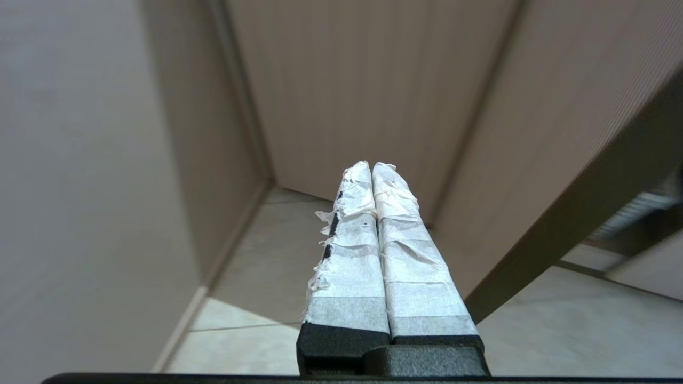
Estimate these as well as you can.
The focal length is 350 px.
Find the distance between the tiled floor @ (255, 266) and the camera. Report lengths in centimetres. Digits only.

87.4

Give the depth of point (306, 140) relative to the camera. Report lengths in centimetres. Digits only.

75.0

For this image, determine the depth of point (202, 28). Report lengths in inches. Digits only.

22.6

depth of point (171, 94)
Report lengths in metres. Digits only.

0.551

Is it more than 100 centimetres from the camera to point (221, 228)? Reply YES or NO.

NO

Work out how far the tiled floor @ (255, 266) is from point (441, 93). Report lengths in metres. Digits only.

0.605

